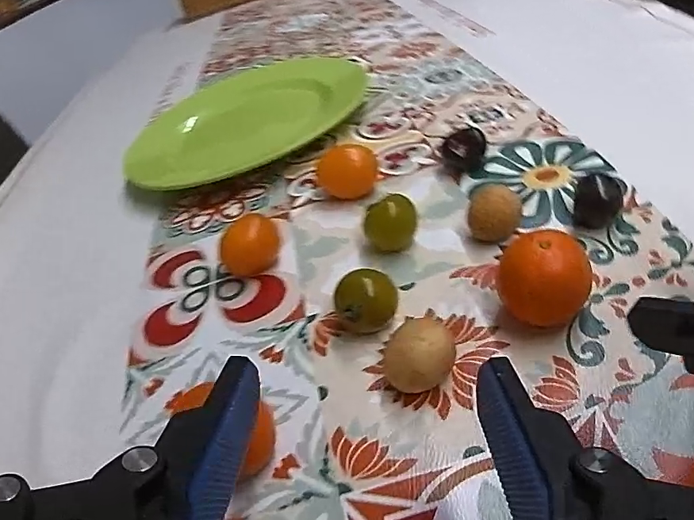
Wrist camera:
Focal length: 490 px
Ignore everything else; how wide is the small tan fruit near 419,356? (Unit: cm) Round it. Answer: 3 cm
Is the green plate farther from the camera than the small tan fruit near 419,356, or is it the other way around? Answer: the green plate
